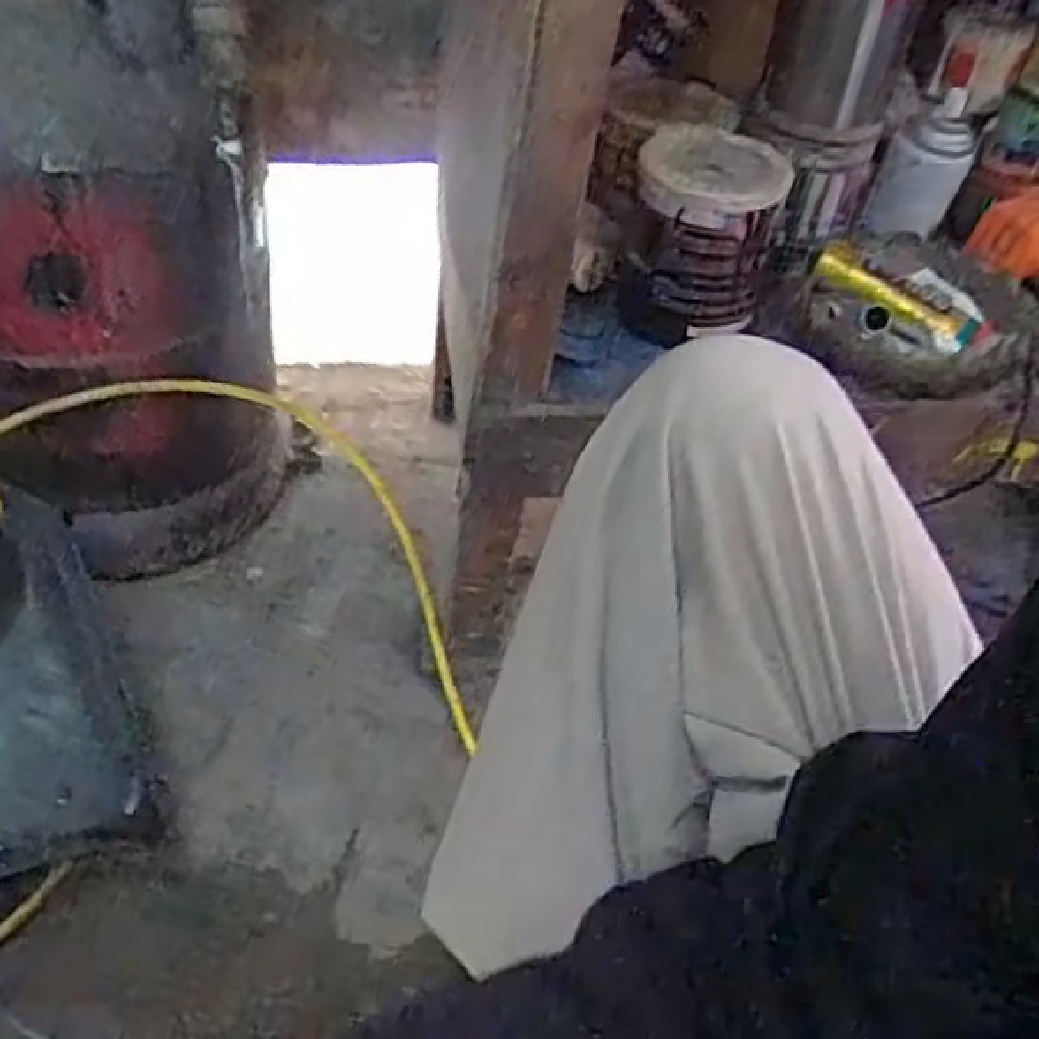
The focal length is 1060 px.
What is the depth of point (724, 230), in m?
0.74
